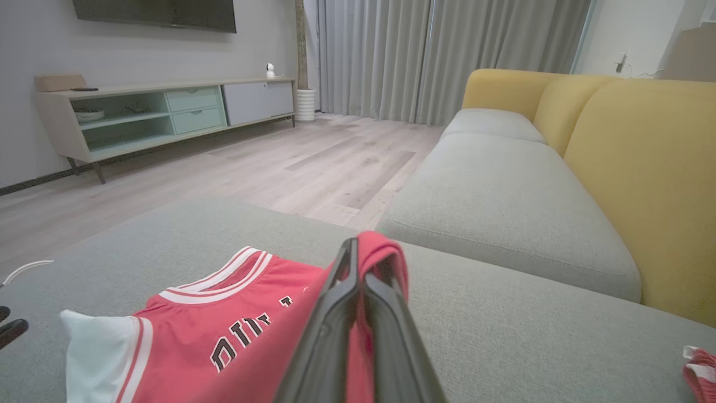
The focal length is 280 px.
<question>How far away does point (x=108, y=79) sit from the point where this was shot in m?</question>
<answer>1.714</answer>
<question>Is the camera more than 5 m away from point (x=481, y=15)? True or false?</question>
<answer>false</answer>
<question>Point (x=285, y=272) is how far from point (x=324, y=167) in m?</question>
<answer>1.639</answer>
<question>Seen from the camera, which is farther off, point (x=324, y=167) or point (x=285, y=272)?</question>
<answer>point (x=324, y=167)</answer>
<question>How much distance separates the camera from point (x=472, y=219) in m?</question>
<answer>0.624</answer>
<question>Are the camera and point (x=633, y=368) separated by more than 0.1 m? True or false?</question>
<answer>true</answer>
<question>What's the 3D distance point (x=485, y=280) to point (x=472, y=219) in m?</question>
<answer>0.242</answer>
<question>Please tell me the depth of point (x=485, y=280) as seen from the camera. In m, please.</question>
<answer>0.412</answer>
